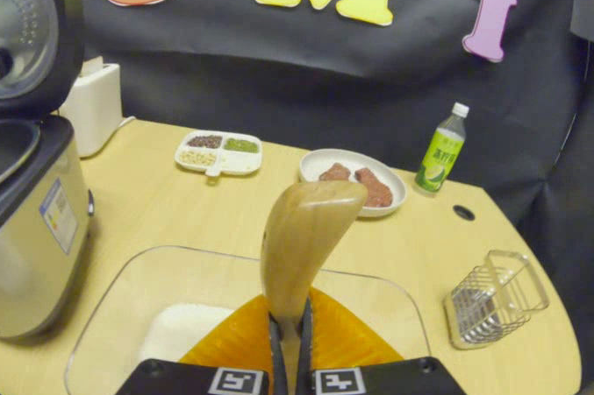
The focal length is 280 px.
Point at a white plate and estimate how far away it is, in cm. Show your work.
Pixel: (236, 164)
Edges: (176, 151), (262, 156)
Size in the image = sqrt((262 - 176)^2 + (156 - 151)^2) = 86 px
Physical size ≈ 16.6 cm
Depth = focal length * physical size / size in the image = 280 * 16.6 / 86 = 54.0 cm
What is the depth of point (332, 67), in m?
0.66
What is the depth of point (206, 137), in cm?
57.5
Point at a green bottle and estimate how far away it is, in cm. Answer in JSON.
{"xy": [447, 142], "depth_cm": 48.2}
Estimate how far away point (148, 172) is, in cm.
44.4
